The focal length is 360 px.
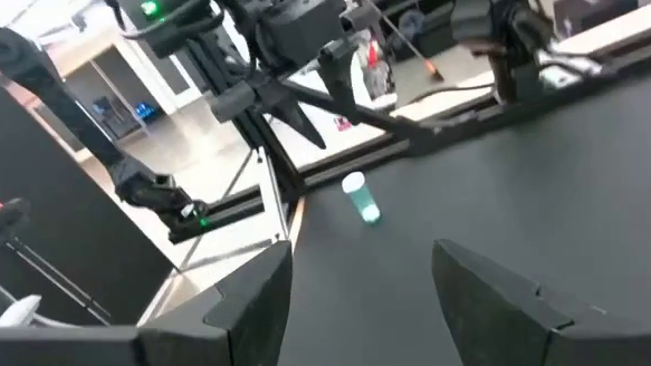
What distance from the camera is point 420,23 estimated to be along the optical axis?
3470 millimetres

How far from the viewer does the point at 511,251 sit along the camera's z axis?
12.52 inches

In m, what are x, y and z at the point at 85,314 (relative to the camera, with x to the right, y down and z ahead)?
(-1.234, 0.675, 1.826)

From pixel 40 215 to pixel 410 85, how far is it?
2.65m

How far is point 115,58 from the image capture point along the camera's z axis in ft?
15.50

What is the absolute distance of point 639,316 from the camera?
0.23 metres

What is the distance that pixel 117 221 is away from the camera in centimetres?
214.7

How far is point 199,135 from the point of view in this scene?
5124mm

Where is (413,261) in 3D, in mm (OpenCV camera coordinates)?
(90, 80, 364)

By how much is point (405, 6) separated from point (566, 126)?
3665 millimetres

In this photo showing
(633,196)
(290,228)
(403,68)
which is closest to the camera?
(633,196)

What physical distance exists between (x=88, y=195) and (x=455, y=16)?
87.28 inches

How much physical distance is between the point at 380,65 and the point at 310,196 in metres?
2.64

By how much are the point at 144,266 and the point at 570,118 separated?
234.2cm

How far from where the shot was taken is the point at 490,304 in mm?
73

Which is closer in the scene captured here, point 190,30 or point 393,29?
point 190,30

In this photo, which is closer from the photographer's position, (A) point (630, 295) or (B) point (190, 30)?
(A) point (630, 295)

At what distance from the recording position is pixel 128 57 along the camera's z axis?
4750mm

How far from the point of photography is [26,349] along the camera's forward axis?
1.35 inches

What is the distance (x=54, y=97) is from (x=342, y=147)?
43.8cm

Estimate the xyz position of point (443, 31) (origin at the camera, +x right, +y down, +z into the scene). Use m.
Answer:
(1.089, -1.389, 3.332)

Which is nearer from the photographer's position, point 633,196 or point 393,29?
point 633,196

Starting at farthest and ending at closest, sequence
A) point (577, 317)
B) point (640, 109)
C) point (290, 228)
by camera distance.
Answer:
point (290, 228)
point (640, 109)
point (577, 317)
